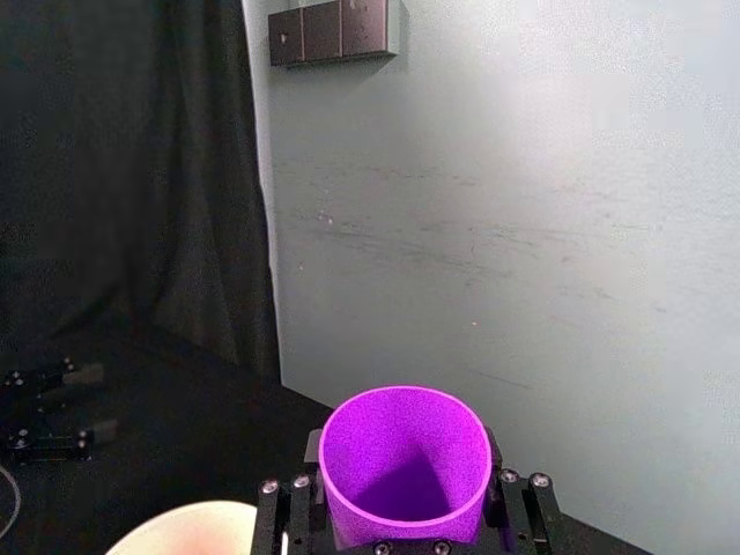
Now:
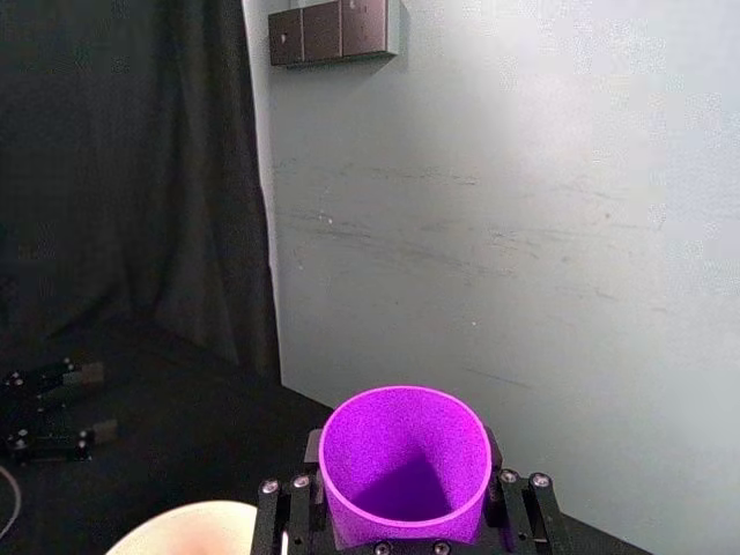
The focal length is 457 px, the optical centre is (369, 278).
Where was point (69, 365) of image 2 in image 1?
[69, 366]
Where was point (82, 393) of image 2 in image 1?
[82, 393]
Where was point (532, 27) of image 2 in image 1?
[533, 27]
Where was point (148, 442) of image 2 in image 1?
[148, 442]
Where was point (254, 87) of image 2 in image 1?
[255, 86]
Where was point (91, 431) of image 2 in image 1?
[91, 431]
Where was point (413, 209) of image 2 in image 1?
[413, 209]
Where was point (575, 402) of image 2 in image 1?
[575, 403]
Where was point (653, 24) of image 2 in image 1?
[654, 24]
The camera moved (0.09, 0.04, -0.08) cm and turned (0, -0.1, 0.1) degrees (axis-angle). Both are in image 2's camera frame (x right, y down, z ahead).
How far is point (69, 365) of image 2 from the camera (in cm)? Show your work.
In image 1: (69, 366)
Lens distortion: small
Corrected for the turn = (69, 366) rotated by (0, 0.1, -0.1) degrees = (70, 366)
Parallax in x = 70 − 69 = 1 px, too small to triangulate
Depth ≈ 43.8 cm
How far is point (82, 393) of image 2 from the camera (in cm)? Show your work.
In image 1: (82, 393)
Lens distortion: small
Corrected for the turn = (82, 393) rotated by (0, 0.1, -0.1) degrees = (83, 393)
Parallax in x = 83 − 82 = 1 px, too small to triangulate
Depth ≈ 62.7 cm
